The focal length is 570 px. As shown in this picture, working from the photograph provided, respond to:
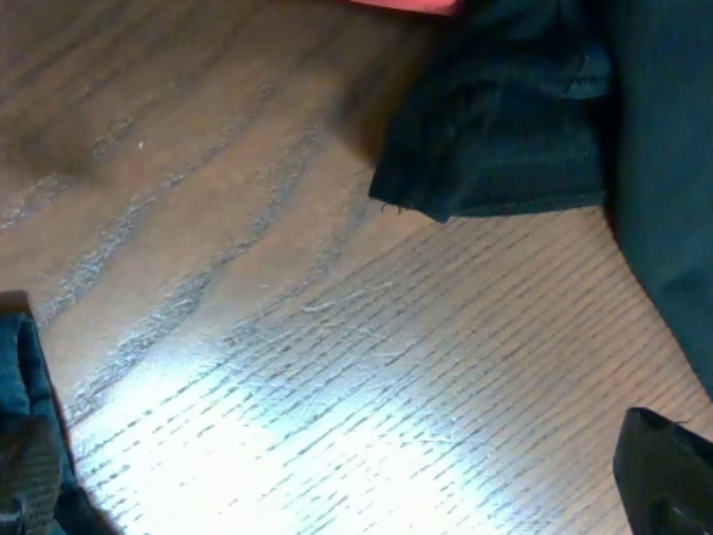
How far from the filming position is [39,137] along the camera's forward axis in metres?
0.14

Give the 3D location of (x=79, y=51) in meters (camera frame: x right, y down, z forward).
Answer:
(-0.071, -0.055, 0.139)

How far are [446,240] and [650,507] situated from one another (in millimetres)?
100

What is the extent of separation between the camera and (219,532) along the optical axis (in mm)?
178

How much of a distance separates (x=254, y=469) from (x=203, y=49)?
0.12 m

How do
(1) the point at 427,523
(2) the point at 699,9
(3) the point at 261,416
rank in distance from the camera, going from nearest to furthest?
(2) the point at 699,9
(3) the point at 261,416
(1) the point at 427,523

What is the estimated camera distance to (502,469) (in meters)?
0.20

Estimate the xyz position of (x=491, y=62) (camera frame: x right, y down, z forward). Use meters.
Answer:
(0.033, -0.051, 0.141)

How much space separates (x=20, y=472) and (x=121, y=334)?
7.5cm

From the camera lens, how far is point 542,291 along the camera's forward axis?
0.18 m

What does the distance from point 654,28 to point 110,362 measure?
0.17 m

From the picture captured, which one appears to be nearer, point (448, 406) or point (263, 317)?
point (263, 317)

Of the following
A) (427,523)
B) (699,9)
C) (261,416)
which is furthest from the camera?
(427,523)

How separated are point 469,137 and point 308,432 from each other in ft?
0.33

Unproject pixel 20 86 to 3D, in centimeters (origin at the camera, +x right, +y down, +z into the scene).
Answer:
(-8.5, -4.6, 13.8)

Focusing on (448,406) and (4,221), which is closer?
(4,221)

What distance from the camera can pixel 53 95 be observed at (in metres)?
0.14

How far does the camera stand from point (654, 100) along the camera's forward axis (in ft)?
0.49

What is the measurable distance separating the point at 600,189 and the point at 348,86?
81 millimetres

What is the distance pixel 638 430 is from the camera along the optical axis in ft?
0.29

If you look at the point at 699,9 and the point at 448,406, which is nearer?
the point at 699,9

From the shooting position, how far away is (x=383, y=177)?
14.8 cm

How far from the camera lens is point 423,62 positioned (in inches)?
6.29
